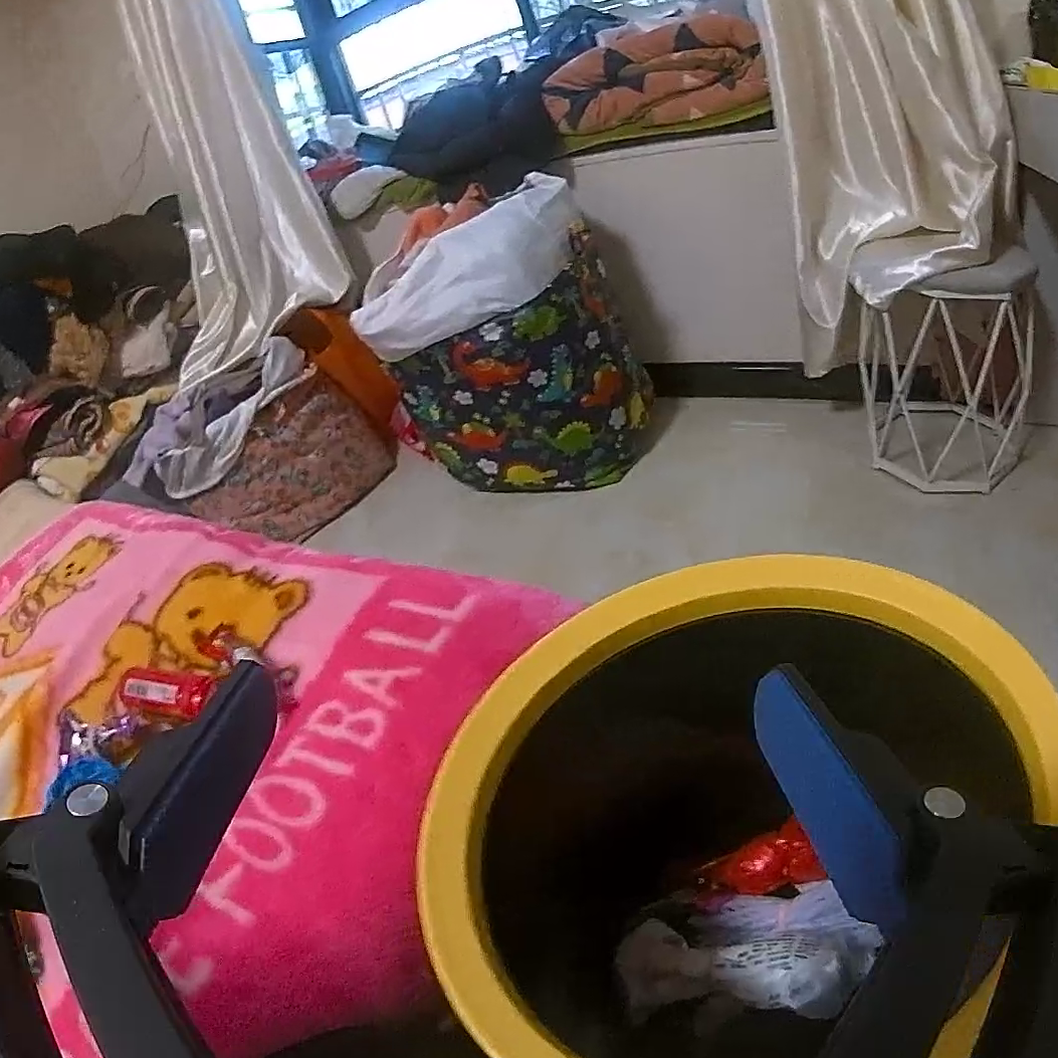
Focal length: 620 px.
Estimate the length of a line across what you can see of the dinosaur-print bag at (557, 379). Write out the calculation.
Actual size ≈ 49.8 cm
Edge pixels: (445, 467), (622, 330)
Size in the image = √((622 − 445)² + (467 − 330)²) = 224 px
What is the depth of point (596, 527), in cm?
122.0
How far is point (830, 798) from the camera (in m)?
0.077
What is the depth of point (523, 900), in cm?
24.0
